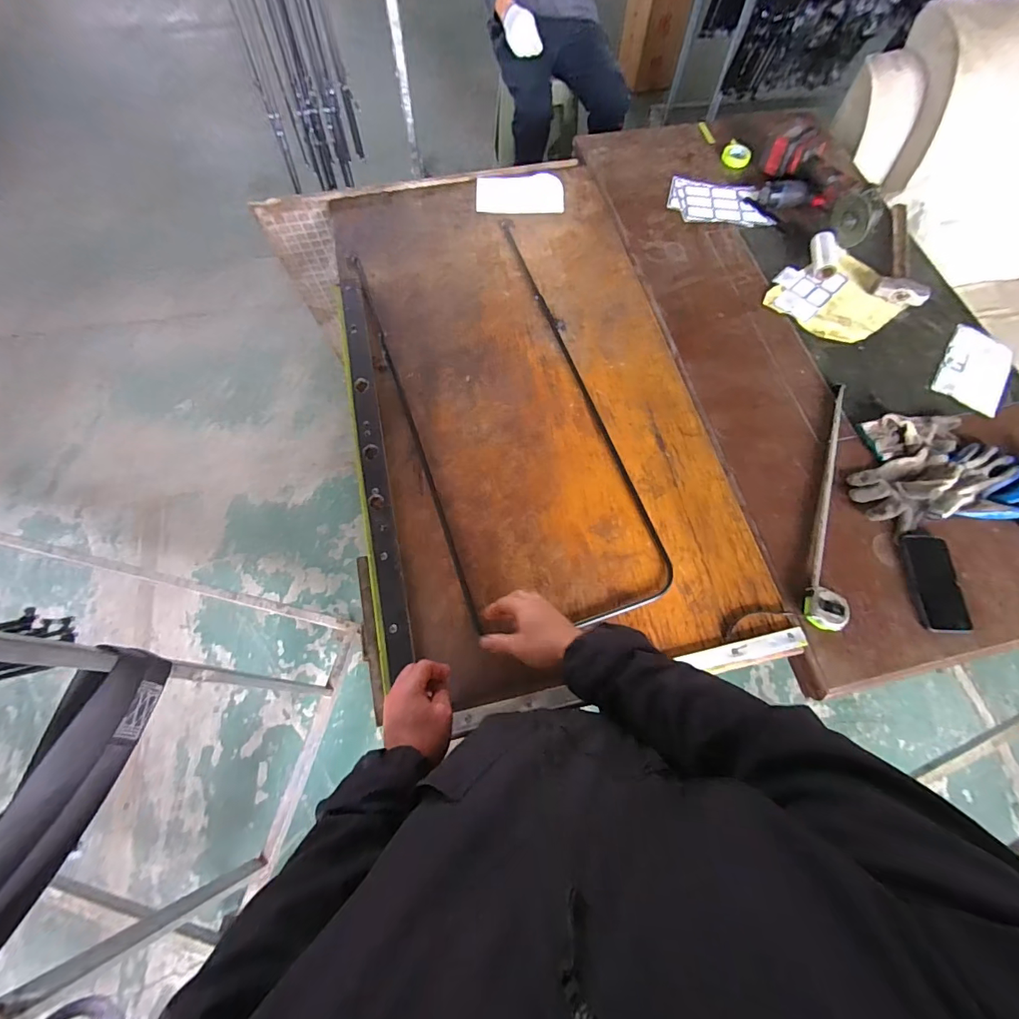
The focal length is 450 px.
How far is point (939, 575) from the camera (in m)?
0.729
